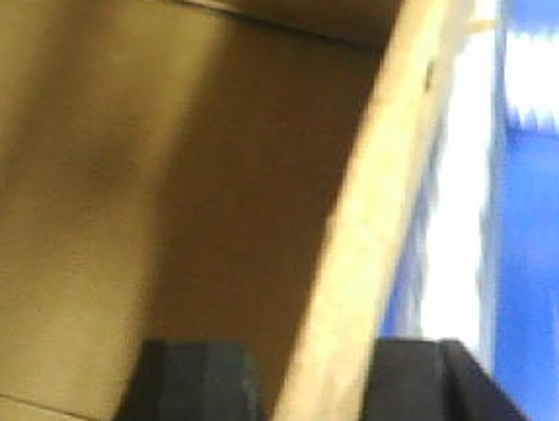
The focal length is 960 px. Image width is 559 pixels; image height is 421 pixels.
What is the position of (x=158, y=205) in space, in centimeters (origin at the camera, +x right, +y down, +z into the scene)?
(-3.9, -0.2, 31.3)

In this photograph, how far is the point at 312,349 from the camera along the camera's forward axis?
104 millimetres

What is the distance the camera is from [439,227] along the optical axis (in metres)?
0.435

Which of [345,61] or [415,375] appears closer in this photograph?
[415,375]

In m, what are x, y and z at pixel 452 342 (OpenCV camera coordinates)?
(0.020, 0.015, 0.113)

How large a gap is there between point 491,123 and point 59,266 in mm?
269

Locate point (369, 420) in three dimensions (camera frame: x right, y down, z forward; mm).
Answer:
(9, 22, 102)

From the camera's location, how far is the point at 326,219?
1.044ft

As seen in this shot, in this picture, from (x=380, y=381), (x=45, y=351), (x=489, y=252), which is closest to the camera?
(x=380, y=381)

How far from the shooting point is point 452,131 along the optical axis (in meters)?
0.484

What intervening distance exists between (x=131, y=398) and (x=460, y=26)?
0.287 feet

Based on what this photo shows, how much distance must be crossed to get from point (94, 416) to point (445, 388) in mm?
199

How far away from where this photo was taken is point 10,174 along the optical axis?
318mm

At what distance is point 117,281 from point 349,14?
4.60 inches

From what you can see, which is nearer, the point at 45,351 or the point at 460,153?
the point at 45,351

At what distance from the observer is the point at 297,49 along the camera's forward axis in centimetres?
33.5

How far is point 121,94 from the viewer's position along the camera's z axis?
32.8cm

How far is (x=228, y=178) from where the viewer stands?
316 millimetres

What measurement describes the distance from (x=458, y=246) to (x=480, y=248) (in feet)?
0.033

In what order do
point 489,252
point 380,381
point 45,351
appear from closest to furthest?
point 380,381, point 45,351, point 489,252

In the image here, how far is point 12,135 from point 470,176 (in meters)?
0.226

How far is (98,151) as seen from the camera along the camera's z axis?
1.054 ft

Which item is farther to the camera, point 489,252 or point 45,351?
point 489,252
